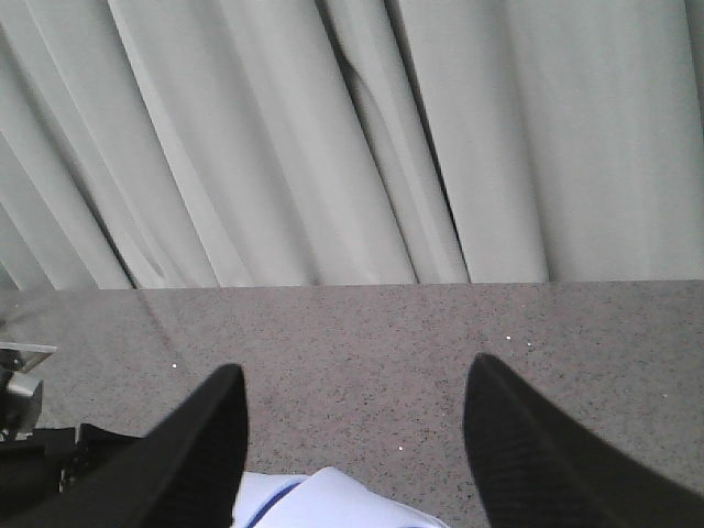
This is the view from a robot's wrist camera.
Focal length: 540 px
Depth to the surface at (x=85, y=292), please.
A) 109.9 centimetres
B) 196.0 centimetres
A

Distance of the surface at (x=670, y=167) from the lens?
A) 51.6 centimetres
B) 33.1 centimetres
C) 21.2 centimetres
A

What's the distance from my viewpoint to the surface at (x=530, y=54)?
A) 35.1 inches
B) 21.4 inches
B

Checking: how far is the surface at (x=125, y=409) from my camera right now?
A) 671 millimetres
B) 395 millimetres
A

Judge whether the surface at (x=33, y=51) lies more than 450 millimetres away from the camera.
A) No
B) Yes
B

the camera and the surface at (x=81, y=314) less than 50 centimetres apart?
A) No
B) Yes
A

